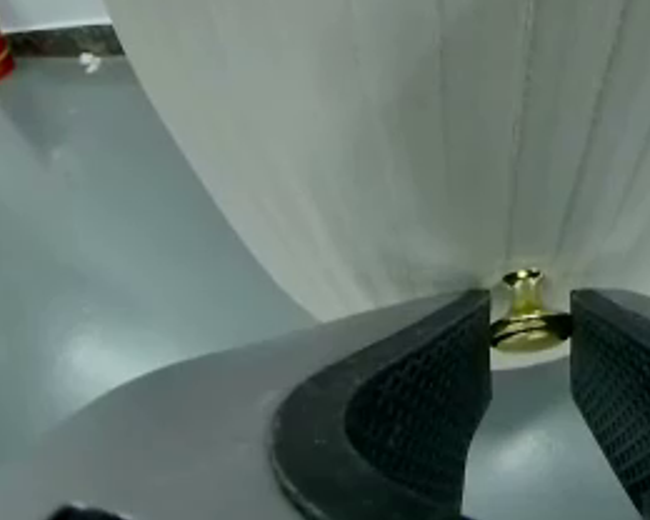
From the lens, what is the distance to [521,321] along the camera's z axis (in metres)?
0.109

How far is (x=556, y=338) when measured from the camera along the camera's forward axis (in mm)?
106

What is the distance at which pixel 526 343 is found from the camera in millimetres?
110

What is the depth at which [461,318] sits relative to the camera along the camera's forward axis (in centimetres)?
10.4

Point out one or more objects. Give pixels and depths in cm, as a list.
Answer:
- small brass knob (521,316): 10.9 cm
